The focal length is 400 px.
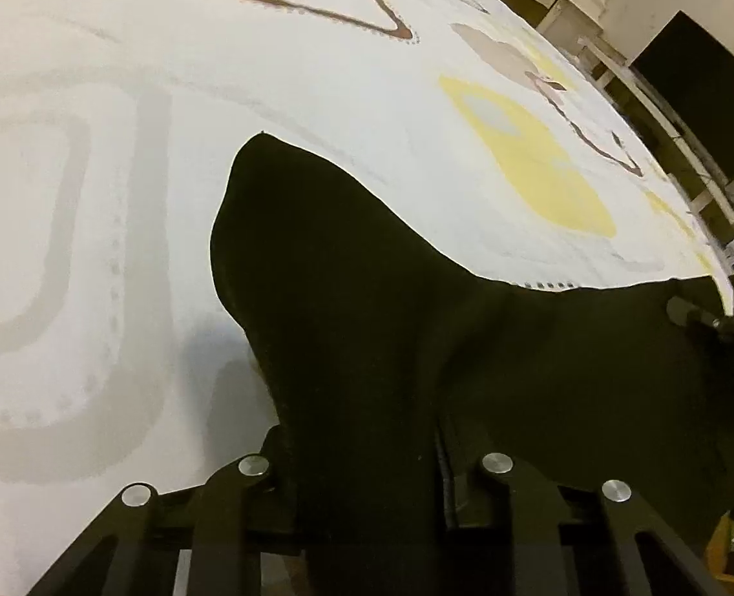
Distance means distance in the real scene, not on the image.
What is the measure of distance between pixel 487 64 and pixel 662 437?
517 millimetres

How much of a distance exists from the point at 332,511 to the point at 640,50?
8.424 ft

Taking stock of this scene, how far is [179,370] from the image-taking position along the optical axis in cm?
13.0

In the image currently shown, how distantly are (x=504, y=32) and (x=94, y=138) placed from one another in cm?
88.1

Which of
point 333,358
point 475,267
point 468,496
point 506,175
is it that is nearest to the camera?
point 468,496

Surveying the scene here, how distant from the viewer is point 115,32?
20.7 cm

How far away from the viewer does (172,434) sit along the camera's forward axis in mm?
118

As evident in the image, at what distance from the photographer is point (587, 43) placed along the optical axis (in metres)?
1.622

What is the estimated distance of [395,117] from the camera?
0.915 ft

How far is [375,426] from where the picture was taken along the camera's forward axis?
0.286ft

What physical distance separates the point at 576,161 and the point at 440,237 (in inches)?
12.33

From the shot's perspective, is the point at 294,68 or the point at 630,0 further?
the point at 630,0

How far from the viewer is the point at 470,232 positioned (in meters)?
0.242

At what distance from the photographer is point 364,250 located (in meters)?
0.105

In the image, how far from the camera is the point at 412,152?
0.262 meters

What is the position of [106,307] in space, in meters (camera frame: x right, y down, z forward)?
(-0.099, 0.004, 0.128)

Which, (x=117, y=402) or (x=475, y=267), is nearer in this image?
(x=117, y=402)

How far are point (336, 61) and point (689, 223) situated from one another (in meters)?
0.803

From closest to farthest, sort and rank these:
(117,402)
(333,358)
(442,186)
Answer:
(333,358), (117,402), (442,186)

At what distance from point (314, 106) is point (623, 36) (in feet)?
8.217

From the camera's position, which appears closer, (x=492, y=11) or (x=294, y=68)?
(x=294, y=68)

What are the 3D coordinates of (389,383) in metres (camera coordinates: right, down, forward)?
(0.005, 0.021, 0.095)

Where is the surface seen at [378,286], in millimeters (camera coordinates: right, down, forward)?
(3, -3, 105)
